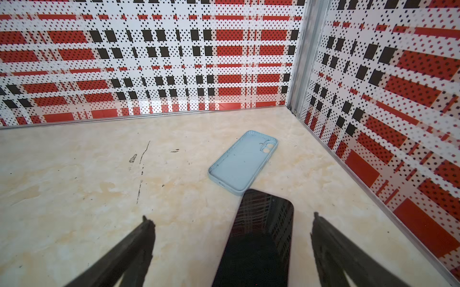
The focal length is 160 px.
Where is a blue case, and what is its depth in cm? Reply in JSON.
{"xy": [237, 168], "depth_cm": 28.6}
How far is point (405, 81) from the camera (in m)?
0.241
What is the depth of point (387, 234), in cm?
20.1
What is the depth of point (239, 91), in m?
0.480
